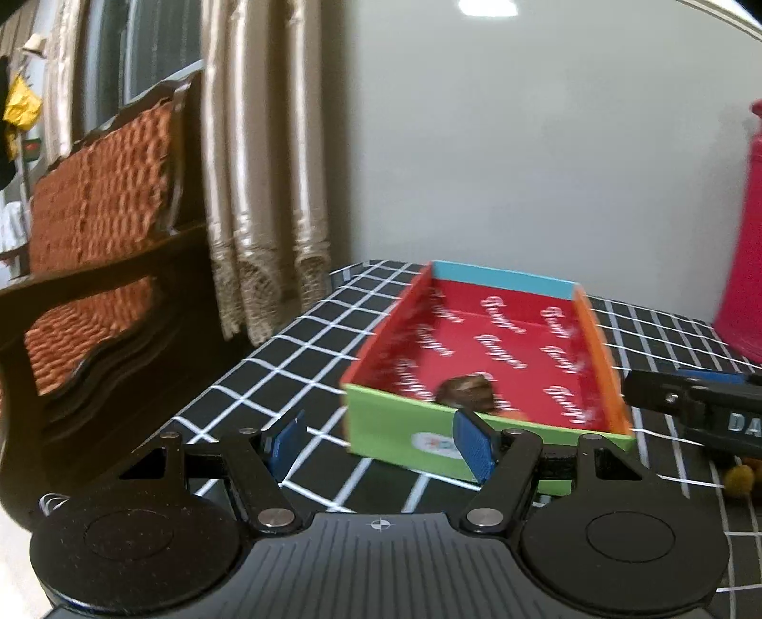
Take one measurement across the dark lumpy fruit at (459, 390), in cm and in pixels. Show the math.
Physical size ≈ 4.0 cm
Endpoints: (437, 388), (494, 395)
Size in pixels = √((494 − 437)² + (395 − 388)²) = 57 px
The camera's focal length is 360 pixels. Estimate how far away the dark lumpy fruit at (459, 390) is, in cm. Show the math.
Distance from the camera = focal length × physical size ÷ size in pixels = 360 × 4.0 ÷ 57 = 25.3 cm
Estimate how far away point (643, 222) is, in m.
0.41
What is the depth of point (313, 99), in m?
0.47
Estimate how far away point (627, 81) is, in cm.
32.5
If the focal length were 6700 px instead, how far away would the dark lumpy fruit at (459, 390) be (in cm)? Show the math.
Distance from the camera = focal length × physical size ÷ size in pixels = 6700 × 4.0 ÷ 57 = 470.2 cm
